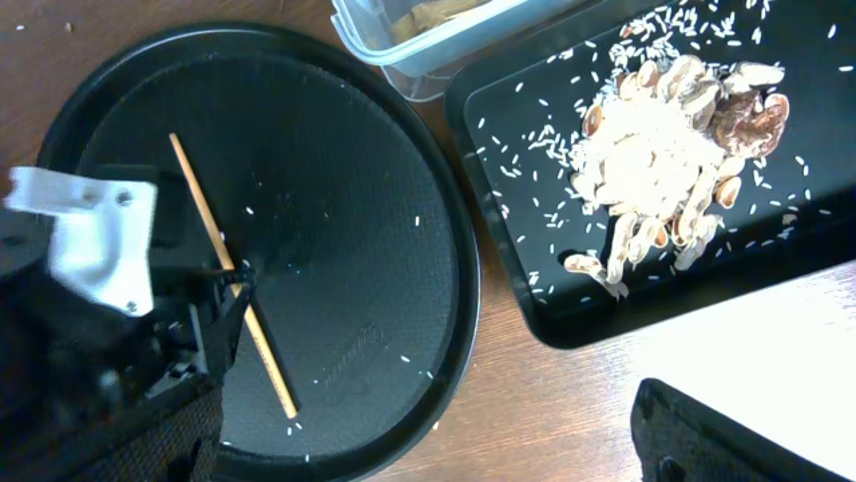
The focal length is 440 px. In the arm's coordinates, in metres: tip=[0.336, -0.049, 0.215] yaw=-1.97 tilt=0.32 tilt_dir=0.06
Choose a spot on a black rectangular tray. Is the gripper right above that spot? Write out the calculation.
Black rectangular tray: pixel (575, 315)
Going straight down, the gripper lands at: (469, 246)
Gap right in the picture ≈ 0.074 m
Gap up in the picture ≈ -0.048 m
Picture right, in the arm's axes = (cos(yaw), sin(yaw)) = (cos(-1.97), sin(-1.97)) = (-0.389, -0.921)
Picture up, in the arm's axes = (-sin(yaw), cos(yaw)) = (0.921, -0.389)
Move = gap right × picture right + gap up × picture up = 0.074 × (-0.389, -0.921) + (-0.048) × (0.921, -0.389) = (-0.073, -0.049) m
New position = tip + move = (0.336, -0.049) + (-0.073, -0.049) = (0.263, -0.098) m
Length of the move = √((-0.073)² + (-0.049)²) = 0.088 m
Lined up (within 0.02 m)? 0.088 ≥ 0.02, so no
